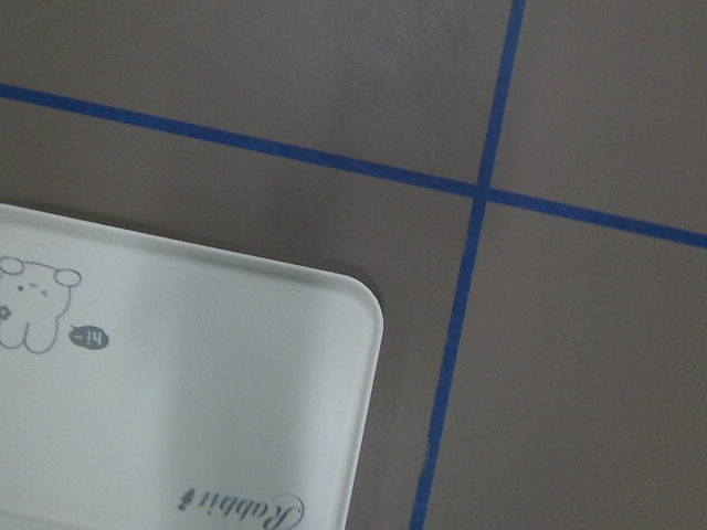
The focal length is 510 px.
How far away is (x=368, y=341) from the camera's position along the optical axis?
1.208 ft

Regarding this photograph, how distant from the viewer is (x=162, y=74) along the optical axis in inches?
14.71

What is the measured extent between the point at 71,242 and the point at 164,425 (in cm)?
14.7

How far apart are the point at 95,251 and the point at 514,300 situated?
1.003 ft

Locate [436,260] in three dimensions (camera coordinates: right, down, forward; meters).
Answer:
(0.061, -0.002, 0.374)

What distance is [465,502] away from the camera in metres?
0.368

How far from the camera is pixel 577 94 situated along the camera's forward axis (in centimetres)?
38.1

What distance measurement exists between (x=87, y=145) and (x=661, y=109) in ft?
1.399

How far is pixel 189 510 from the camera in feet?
1.182

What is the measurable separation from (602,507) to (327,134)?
34.0 cm

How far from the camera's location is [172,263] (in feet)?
1.204

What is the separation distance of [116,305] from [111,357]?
37 mm

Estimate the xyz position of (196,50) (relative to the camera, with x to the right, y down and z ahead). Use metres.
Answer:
(-0.116, -0.157, 0.375)

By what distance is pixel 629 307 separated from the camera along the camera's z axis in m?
0.377

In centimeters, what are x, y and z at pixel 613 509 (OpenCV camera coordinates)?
(19.0, 18.0, 37.1)

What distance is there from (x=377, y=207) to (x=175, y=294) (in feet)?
0.522

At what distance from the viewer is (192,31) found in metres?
0.375

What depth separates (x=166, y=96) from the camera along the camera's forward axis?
37.3 cm
